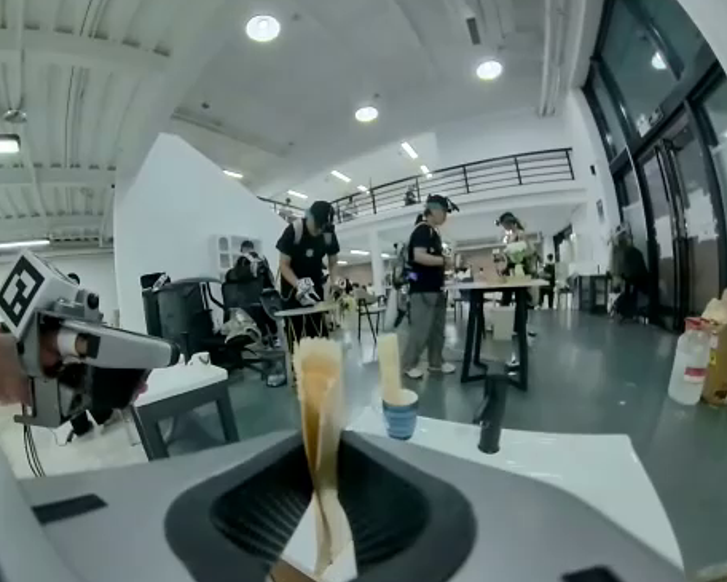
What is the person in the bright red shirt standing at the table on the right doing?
The shirt there is black, not red; they are standing at the table.
How far is it from point column 177, row 424 over to the cup at column 402, row 413?
1.36 m
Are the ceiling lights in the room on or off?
They are on.
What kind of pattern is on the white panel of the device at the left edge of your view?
A black-and-white square marker.
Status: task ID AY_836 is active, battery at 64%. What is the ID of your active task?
AY_836
